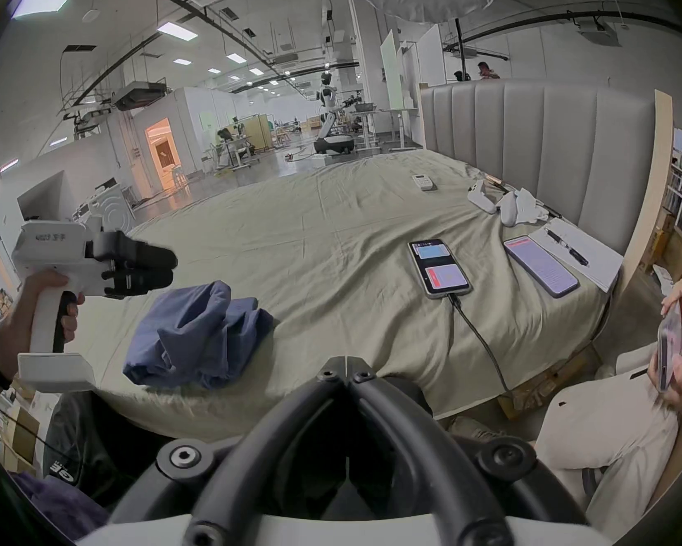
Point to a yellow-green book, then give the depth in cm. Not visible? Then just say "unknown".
unknown

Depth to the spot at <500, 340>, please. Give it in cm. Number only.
25.2

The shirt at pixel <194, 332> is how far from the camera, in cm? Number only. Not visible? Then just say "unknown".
25.5

